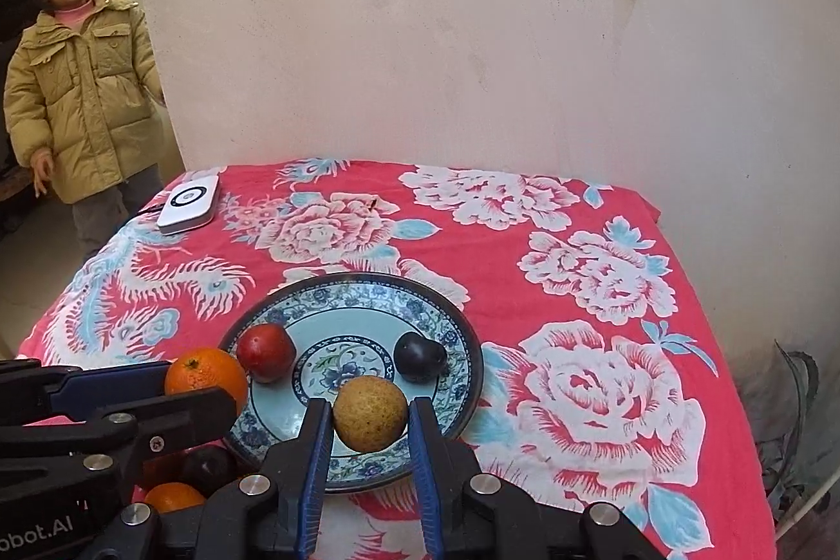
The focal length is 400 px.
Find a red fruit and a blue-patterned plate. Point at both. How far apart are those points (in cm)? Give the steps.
Red fruit: pixel (266, 350), depth ≈ 19.9 cm
Blue-patterned plate: pixel (344, 324), depth ≈ 24.3 cm
Offset across the image ≈ 4.0 cm
Depth offset = 24.3 - 19.9 = 4.4 cm
Distance = √(offset across the image² + depth offset²) = √(4.0² + 4.4²) = 5.9 cm
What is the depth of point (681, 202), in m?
0.344
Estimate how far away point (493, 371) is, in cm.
21.3
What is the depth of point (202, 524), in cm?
6.4
